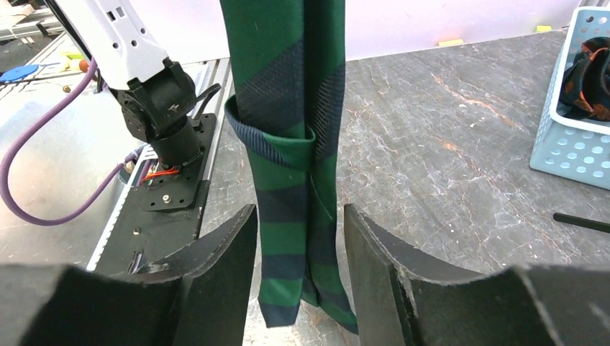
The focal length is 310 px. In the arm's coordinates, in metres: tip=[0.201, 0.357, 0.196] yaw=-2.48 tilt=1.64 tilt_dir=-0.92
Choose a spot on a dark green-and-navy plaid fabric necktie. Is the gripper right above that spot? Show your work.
Dark green-and-navy plaid fabric necktie: pixel (295, 223)
Going straight down, the gripper lands at: (300, 209)
Offset right in the picture ≈ -0.002 m
Offset up in the picture ≈ -0.010 m
Picture right, in the arm's axes = (cos(yaw), sin(yaw)) = (cos(-2.48), sin(-2.48)) = (-0.789, -0.614)
Picture up, in the arm's axes = (-sin(yaw), cos(yaw)) = (0.614, -0.789)
Move = offset right × picture right + offset up × picture up = -0.002 × (-0.789, -0.614) + (-0.010) × (0.614, -0.789) = (-0.005, 0.009) m
New position = tip + move = (0.201, 0.357) + (-0.005, 0.009) = (0.196, 0.366) m
Distance to move = √((-0.005)² + 0.009²) = 0.010 m
Lined up (within 0.02 m)? 0.010 < 0.02, so yes
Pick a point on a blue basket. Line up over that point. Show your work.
Blue basket: pixel (570, 153)
Going straight down, the gripper lands at: (300, 209)
Offset right in the picture ≈ 0.278 m
Offset up in the picture ≈ 0.154 m
Picture right, in the arm's axes = (cos(yaw), sin(yaw)) = (cos(-2.48), sin(-2.48)) = (-0.789, -0.614)
Picture up, in the arm's axes = (-sin(yaw), cos(yaw)) = (0.614, -0.789)
Move = offset right × picture right + offset up × picture up = 0.278 × (-0.789, -0.614) + 0.154 × (0.614, -0.789) = (-0.125, -0.292) m
New position = tip + move = (0.201, 0.357) + (-0.125, -0.292) = (0.076, 0.065) m
Distance to move = √((-0.125)² + (-0.292)²) = 0.318 m
Lined up before moving (within 0.02 m)? 0.318 ≥ 0.02, so no
